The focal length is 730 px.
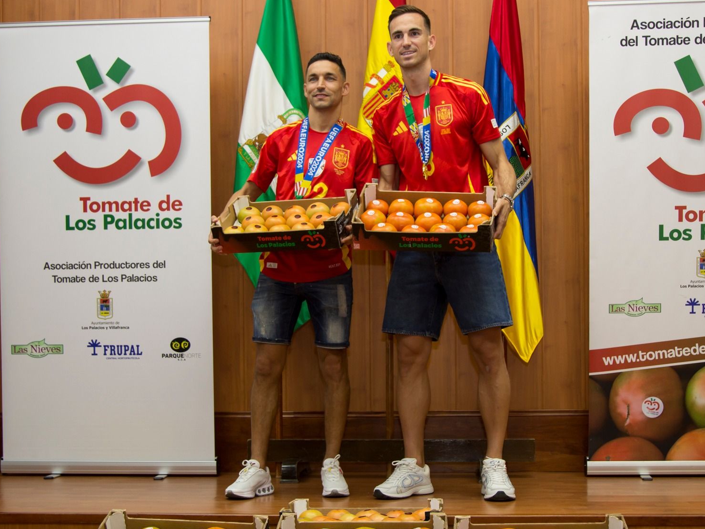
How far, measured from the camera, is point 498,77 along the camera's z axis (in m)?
3.28

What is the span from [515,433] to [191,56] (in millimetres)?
2274

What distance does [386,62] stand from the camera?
10.8 feet

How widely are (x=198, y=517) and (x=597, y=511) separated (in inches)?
54.2

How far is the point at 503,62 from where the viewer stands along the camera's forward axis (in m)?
3.30

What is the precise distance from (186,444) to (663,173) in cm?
237

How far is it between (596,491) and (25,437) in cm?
246

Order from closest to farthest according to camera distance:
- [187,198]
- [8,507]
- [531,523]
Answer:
[531,523] → [8,507] → [187,198]

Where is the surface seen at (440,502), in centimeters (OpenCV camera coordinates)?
(26, 72, 217)

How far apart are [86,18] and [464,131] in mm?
2161

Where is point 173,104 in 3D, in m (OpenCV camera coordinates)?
(-0.79, -0.71, 3.34)

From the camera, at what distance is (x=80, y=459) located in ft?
10.8

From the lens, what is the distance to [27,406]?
333 cm

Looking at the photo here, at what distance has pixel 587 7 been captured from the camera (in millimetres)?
3395

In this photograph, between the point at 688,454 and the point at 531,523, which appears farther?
the point at 688,454

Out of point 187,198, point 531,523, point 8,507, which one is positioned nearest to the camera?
point 531,523

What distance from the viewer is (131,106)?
336 cm

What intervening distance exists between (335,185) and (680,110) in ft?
4.99

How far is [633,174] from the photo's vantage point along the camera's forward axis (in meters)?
3.08

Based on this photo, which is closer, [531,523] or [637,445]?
[531,523]

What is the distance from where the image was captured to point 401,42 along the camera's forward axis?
2.65m

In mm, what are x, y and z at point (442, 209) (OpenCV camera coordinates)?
(308, -187, 2478)

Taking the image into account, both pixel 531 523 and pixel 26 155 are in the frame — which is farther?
pixel 26 155
